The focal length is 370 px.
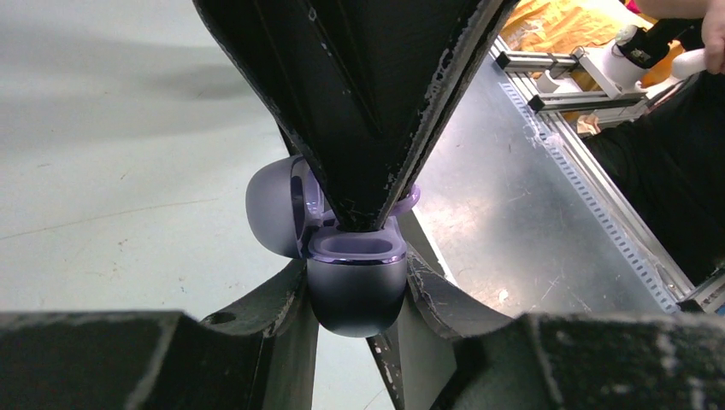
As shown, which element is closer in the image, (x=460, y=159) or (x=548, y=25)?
(x=460, y=159)

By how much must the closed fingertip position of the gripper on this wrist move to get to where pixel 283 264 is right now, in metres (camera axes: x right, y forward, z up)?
(-0.081, 0.223, -0.041)

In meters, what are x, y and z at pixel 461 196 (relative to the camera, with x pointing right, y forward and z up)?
(0.134, 0.515, 0.013)

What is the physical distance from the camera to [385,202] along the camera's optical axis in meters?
0.102

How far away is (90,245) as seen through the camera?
31.7 cm

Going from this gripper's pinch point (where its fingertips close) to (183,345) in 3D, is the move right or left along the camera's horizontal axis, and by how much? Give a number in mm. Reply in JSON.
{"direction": "left", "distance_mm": 19}

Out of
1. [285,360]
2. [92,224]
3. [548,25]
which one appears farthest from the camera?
[548,25]

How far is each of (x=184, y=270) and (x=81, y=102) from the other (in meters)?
0.218

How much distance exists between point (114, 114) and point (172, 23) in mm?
175

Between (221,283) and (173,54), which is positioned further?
(173,54)

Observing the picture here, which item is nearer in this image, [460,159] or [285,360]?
[285,360]

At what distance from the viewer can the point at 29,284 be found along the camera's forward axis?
0.287 metres

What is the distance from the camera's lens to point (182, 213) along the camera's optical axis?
0.361m

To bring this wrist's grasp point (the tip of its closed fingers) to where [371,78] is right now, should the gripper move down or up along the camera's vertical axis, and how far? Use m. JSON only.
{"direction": "up", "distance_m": 0.047}

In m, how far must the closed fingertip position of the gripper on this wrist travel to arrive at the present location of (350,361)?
0.238

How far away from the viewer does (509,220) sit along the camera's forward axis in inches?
20.72

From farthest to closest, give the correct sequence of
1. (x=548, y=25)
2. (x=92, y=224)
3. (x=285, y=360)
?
(x=548, y=25)
(x=92, y=224)
(x=285, y=360)

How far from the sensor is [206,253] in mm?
350

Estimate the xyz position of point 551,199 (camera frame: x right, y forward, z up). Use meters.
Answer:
(0.298, 0.588, 0.009)

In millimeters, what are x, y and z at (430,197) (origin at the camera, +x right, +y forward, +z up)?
(87, 491, 10)

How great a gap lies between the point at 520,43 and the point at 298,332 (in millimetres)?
1265

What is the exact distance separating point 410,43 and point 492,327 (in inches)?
2.24

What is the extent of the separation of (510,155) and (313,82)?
585 mm

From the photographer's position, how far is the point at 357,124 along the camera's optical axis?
0.088 metres

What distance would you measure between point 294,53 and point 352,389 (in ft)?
1.070

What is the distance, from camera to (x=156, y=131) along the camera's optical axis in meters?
0.396

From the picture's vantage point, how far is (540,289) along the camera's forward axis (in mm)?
480
